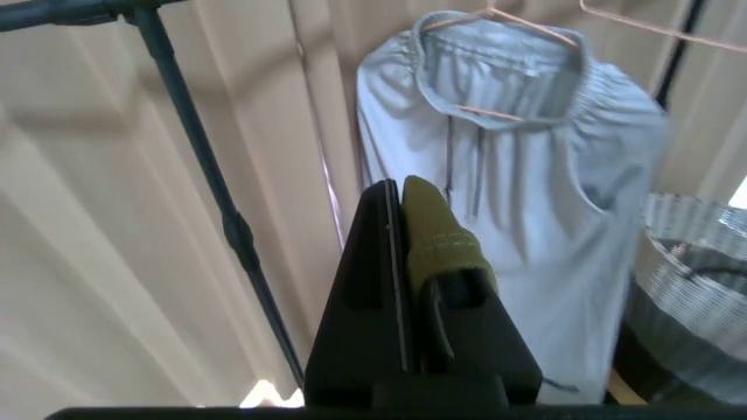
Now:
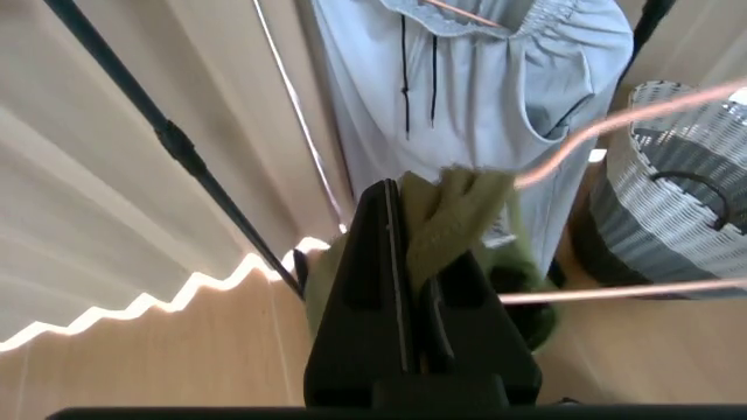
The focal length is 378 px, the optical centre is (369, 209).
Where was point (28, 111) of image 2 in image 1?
[89, 218]
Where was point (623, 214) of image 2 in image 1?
[666, 320]
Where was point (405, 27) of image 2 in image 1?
[452, 130]
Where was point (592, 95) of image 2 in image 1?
[636, 167]
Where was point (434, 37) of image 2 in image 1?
[480, 136]
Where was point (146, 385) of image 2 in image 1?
out of view
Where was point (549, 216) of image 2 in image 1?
[603, 310]
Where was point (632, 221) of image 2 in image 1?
[677, 327]
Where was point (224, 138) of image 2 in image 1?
[263, 250]
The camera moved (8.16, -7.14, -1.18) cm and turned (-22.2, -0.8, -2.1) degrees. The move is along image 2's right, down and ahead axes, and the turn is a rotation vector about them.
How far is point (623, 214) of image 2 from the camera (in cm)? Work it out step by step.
In image 1: (666, 320)
Lens distortion: small
With the camera's turn undone = (666, 320) rotated by (22.2, 0.8, 2.1) degrees = (661, 181)
Shift in x = 661 − 623 = 38 px
Pixels from centre = 661 − 369 = 292 px
Depth = (focal length × move right − pixels from centre × move ahead) / shift = (378 × 8.16 − 292 × (-1.18)) / 38 = (3084.48 − (-344.56)) / 38 = 3429.04 / 38 = 90.2 cm
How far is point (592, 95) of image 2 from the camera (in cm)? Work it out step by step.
In image 1: (636, 167)
Lens distortion: small
With the camera's turn undone = (636, 167) rotated by (22.2, 0.8, 2.1) degrees = (683, 14)
Shift in x = 683 − 592 = 91 px
Pixels from centre = 683 − 369 = 314 px
Depth = (focal length × move right − pixels from centre × move ahead) / shift = (378 × 8.16 − 314 × (-1.18)) / 91 = (3084.48 − (-370.52)) / 91 = 3455 / 91 = 38.0 cm
